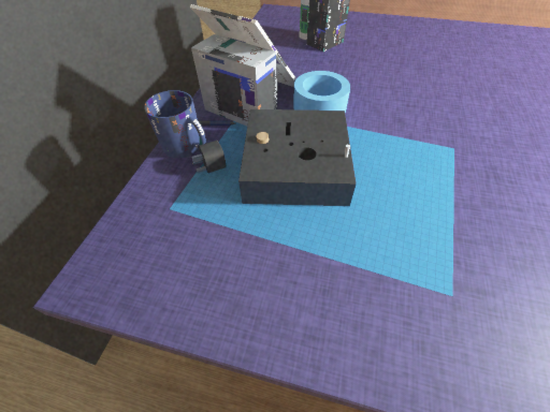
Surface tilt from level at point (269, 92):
90°
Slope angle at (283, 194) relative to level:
90°
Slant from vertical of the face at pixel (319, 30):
1°
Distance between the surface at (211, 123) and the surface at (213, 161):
13 cm
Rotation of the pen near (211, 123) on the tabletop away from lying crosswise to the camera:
2°
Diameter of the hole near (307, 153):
3 cm
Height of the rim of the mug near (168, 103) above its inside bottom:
8 cm
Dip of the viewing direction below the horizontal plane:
52°
